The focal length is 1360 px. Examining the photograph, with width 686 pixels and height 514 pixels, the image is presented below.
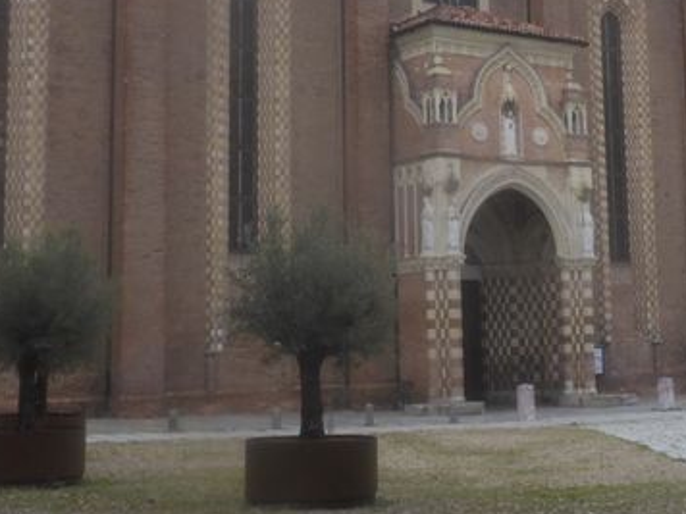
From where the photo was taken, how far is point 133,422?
88.9 ft

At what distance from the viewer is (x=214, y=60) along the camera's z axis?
30191 millimetres

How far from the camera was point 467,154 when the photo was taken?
30634 millimetres

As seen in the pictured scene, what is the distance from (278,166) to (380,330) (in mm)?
15084

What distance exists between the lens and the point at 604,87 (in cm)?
3581

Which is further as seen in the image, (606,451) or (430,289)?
(430,289)

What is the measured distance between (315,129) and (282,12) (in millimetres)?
2803

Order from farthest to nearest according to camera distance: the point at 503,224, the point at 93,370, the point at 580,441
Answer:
the point at 503,224 > the point at 93,370 > the point at 580,441

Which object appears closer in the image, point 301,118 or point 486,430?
point 486,430

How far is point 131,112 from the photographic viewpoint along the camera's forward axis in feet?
93.5

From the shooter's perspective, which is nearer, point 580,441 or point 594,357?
point 580,441

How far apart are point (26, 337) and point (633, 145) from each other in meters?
22.0

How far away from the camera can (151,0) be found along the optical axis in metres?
29.1

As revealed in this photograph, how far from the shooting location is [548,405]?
107 feet

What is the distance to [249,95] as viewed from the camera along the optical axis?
30697mm

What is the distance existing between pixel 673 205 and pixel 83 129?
53.0 ft

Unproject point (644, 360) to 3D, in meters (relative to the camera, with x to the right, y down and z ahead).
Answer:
(7.81, 2.71, 35.09)

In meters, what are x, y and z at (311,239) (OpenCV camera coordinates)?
(-0.35, -0.21, 15.80)

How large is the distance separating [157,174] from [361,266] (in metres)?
13.6

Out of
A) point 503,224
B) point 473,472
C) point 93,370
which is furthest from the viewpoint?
point 503,224

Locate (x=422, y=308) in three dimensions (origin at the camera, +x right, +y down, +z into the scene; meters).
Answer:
(1.78, 1.14, 30.29)

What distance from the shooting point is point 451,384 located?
30.0 m

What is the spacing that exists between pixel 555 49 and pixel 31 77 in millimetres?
12073
